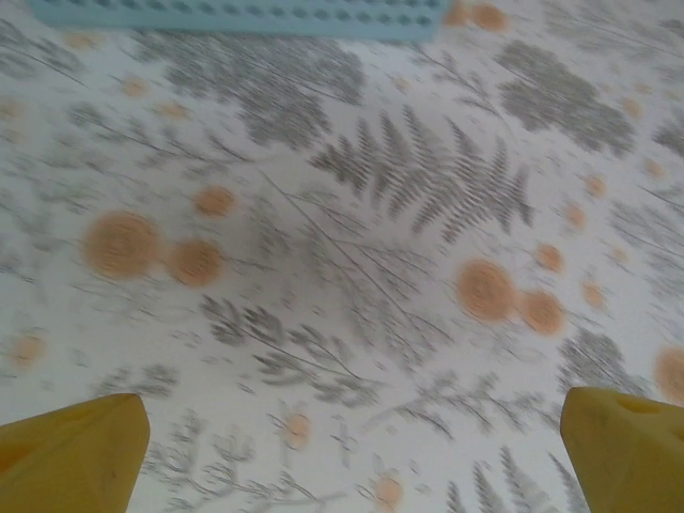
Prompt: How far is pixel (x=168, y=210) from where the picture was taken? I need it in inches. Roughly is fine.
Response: around 9 inches

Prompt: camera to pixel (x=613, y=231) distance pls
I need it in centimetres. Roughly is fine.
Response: around 30 centimetres

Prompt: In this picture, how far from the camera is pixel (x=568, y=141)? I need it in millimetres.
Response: around 320 millimetres

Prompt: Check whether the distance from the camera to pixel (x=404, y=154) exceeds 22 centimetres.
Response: yes

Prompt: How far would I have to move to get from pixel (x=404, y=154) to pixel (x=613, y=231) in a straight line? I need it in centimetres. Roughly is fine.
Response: around 16 centimetres

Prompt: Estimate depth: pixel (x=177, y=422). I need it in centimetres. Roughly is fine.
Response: around 21 centimetres

